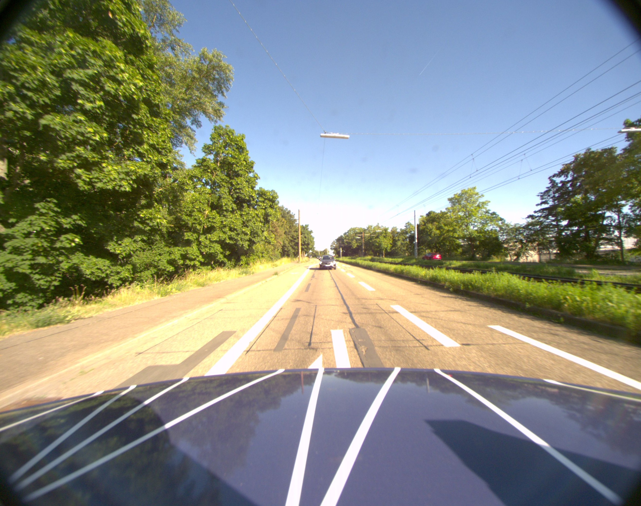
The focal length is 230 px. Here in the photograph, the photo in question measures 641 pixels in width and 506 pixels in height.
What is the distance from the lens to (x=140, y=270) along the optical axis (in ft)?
60.3

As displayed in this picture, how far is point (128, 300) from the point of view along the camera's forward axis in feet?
25.6

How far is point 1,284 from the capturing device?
20.7 ft

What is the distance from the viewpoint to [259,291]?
11146 millimetres

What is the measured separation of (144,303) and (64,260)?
8.20ft

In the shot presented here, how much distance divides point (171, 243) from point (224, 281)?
11576 millimetres

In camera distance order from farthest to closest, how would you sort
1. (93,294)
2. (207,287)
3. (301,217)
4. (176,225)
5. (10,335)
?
(301,217) > (176,225) > (93,294) > (207,287) > (10,335)

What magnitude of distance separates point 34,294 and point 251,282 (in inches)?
339

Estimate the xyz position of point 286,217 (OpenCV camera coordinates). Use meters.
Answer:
(-8.48, -9.11, 53.89)

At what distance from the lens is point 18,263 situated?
6.34 m

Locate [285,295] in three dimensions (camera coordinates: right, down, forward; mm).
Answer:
(-1580, 1734, 9837)

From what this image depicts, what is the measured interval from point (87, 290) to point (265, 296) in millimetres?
13431

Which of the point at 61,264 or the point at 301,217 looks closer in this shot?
the point at 61,264

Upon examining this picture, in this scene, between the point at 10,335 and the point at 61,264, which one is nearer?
the point at 10,335

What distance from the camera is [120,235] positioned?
10.5m

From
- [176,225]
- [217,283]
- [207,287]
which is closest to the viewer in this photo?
[207,287]

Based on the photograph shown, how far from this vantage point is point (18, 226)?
7.09 meters

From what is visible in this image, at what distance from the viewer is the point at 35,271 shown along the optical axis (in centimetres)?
688

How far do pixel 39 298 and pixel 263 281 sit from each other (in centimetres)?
889

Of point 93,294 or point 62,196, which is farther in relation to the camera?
point 93,294

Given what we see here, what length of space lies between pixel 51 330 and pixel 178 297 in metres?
4.30

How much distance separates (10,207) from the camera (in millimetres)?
7032

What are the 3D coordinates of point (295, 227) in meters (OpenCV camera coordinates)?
(-6.41, -6.76, 54.44)
